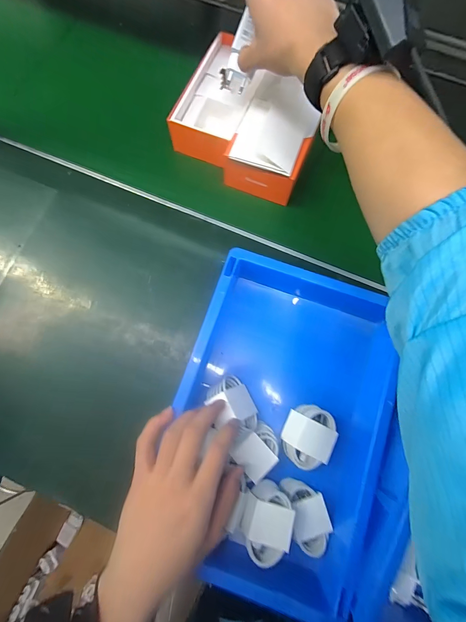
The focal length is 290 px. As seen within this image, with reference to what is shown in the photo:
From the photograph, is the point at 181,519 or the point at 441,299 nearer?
the point at 441,299

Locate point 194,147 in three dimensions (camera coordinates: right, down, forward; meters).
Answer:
(-0.056, -0.238, 0.419)

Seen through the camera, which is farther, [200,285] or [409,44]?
[200,285]

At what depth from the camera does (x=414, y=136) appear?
178mm

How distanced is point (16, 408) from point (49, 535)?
0.492 m

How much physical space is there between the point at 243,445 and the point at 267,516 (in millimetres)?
67

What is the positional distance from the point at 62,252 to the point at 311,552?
0.462 meters

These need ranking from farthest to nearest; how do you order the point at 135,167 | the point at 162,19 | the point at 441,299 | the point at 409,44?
1. the point at 135,167
2. the point at 162,19
3. the point at 409,44
4. the point at 441,299

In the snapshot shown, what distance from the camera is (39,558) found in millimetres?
613

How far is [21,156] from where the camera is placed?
426 mm

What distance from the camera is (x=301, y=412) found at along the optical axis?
0.326 meters

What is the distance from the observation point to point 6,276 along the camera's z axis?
15.02 inches

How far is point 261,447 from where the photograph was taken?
30.8 centimetres

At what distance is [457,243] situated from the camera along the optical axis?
0.508ft

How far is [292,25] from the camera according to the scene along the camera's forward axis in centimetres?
27.3

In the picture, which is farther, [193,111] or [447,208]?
[193,111]

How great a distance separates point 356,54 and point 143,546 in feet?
1.352

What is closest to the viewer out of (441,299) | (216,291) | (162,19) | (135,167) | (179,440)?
(441,299)

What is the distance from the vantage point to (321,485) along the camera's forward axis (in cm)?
32.7

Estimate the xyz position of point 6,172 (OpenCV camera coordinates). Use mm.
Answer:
(-328, -200, 417)

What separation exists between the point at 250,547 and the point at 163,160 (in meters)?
1.704

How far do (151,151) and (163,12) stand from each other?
1.790 feet

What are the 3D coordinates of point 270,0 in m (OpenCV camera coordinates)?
(0.036, -0.291, 0.270)
